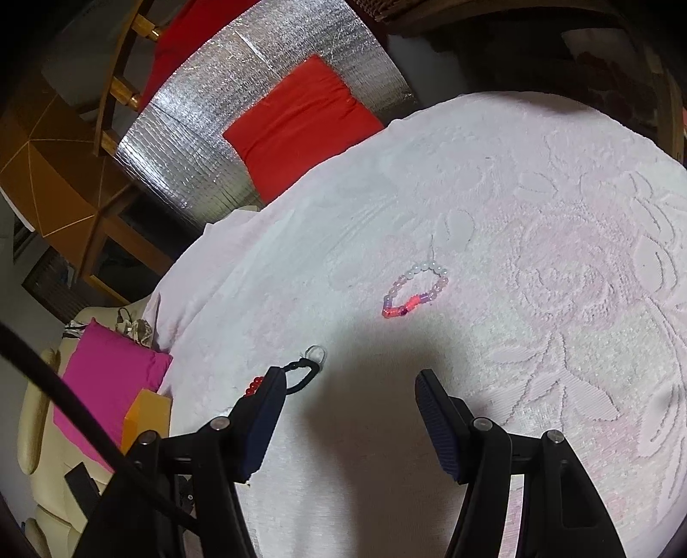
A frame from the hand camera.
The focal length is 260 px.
I need to know which is nearer the camera, the spot at pixel (389, 500) or the spot at pixel (475, 288).
Answer:
That's the spot at pixel (389, 500).
What's the camera's distance to the spot at pixel (293, 394), in millimeters?
Answer:
231 mm or so.
Looking at this photo, what's the depth of the spot at pixel (186, 392), in millimeters?
Answer:
373 mm, roughly.
Answer this for the image: the spot at pixel (346, 204) closer to the camera than the spot at pixel (173, 131)?
Answer:
Yes.
